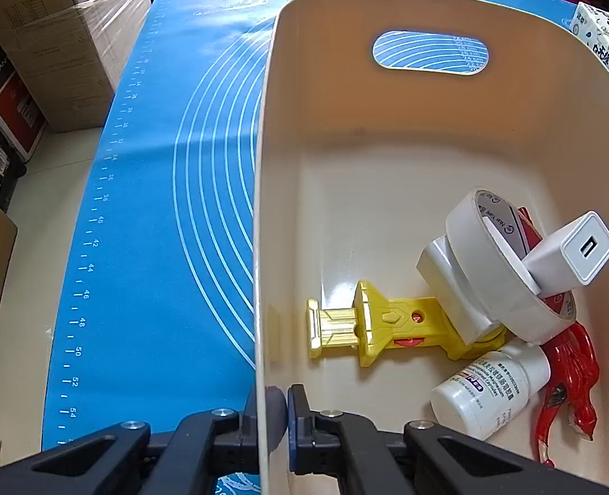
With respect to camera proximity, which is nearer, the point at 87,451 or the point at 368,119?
the point at 87,451

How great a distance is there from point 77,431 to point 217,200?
0.575ft

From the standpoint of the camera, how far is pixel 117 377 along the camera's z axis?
8.58 inches

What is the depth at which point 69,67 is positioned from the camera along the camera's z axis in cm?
80.0

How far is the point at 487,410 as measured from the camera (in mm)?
171

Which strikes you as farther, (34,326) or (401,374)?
(34,326)

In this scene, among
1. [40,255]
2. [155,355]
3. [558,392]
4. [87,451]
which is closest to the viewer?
[87,451]

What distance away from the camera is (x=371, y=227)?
0.861 feet

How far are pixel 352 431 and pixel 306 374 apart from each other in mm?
120

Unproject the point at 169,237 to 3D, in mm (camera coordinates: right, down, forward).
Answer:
(-89, -8, 264)

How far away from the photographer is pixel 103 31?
2.560 ft

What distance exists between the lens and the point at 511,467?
0.213 ft

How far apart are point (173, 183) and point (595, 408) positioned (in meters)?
0.318

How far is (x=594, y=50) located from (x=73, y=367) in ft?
1.971

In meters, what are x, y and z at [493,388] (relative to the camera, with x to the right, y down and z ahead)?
(0.092, 0.065, 0.176)

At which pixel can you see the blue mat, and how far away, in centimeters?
(178, 165), 29.6 centimeters

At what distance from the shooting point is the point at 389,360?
21.7 cm

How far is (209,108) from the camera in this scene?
0.327 metres
